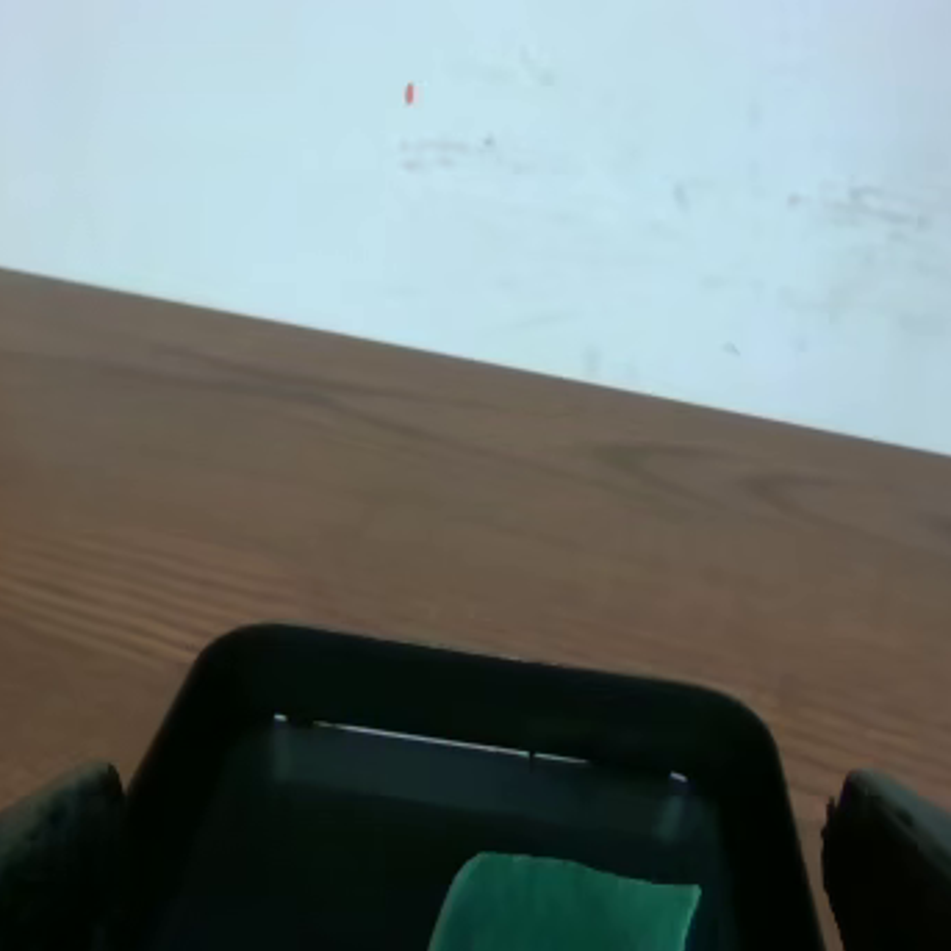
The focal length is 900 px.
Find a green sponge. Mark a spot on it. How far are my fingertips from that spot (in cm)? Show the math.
Where the fingertips would meet: at (472, 815), depth ~ 9.5 cm
Green sponge: at (558, 927), depth ~ 23.3 cm
Ahead = object depth - fingertip depth = 23.3 - 9.5 = 13.8 cm
Right of the fingertips ~ 2.1 cm
Down from the fingertips ~ 7.8 cm
Distance = sqrt(ahead**2 + right**2 + down**2) = sqrt(13.8**2 + 2.1**2 + 7.8**2) = 16.0 cm
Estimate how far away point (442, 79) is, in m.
0.536
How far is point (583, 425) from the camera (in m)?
0.559
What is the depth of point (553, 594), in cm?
40.9
